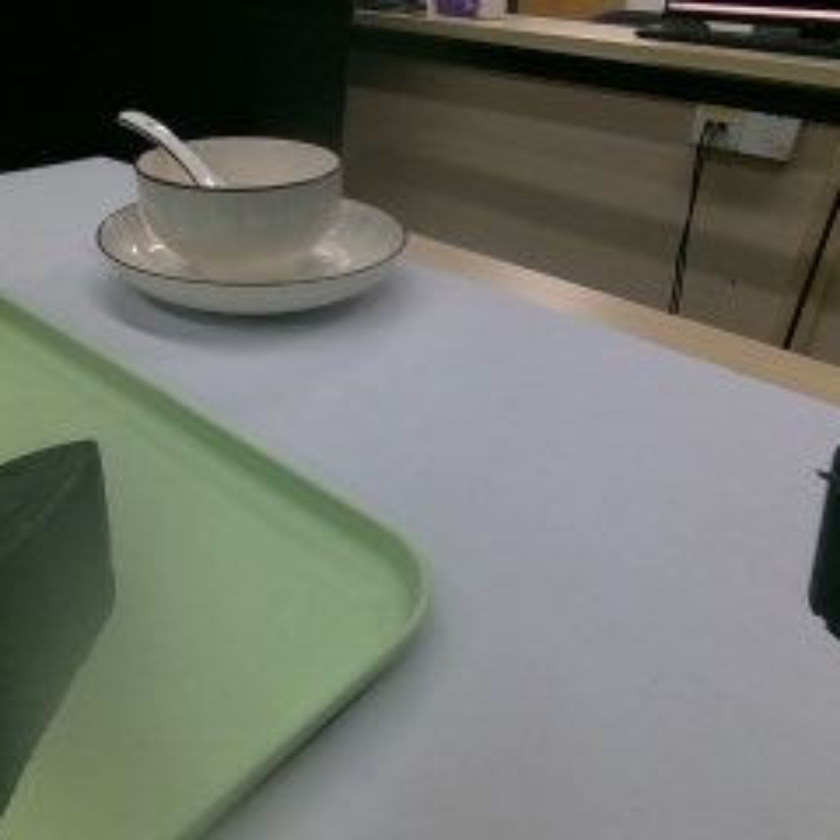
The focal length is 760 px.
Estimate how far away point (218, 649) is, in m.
0.219
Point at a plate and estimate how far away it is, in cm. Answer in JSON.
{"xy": [236, 295], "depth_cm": 38.8}
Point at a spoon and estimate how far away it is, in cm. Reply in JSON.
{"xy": [141, 124], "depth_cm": 44.3}
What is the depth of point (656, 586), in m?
0.256
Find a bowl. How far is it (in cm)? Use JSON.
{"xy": [239, 229], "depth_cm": 39.1}
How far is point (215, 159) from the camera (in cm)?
45.9
